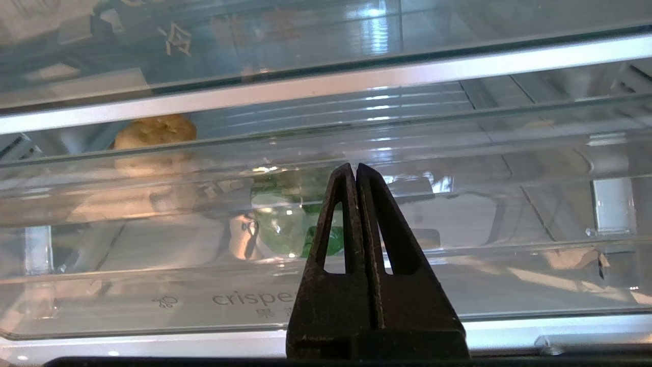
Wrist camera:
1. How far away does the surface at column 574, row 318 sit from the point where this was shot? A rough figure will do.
Maybe 22 cm.
